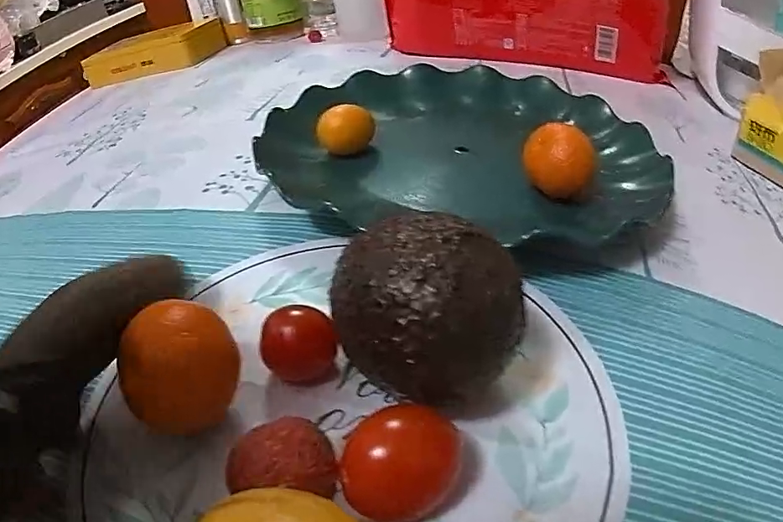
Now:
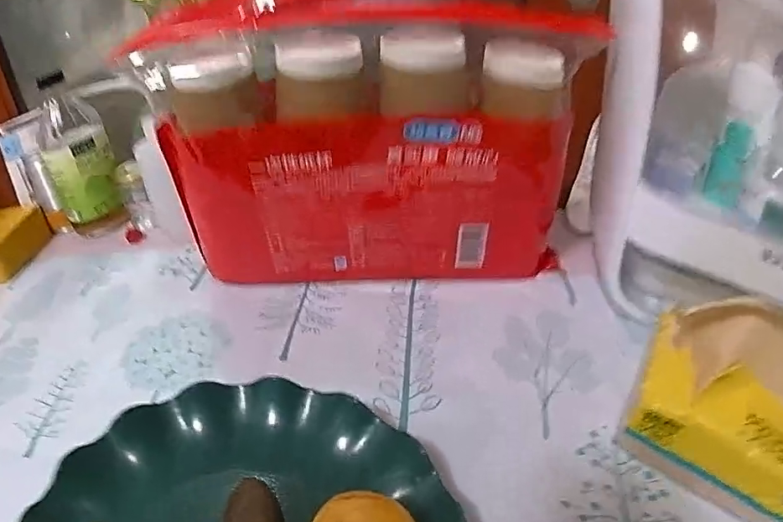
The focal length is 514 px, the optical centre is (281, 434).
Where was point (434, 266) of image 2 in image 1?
[579, 55]
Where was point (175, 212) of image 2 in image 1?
[358, 16]
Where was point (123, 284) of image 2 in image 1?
[316, 55]
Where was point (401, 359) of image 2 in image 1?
hidden
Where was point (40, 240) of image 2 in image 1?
[218, 45]
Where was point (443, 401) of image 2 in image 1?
hidden
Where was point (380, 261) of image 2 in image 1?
[538, 46]
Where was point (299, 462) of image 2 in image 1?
[509, 110]
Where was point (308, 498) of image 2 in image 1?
[521, 124]
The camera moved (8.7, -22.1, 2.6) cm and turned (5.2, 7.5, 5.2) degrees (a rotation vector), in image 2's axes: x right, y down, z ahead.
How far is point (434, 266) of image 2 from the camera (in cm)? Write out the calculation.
Same point in image 1: (579, 55)
Lens distortion: too large to triangulate
Depth by eye ~ 36.2 cm
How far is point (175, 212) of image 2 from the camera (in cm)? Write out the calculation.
Same point in image 1: (358, 16)
Lens distortion: too large to triangulate
Depth by eye ~ 45.1 cm
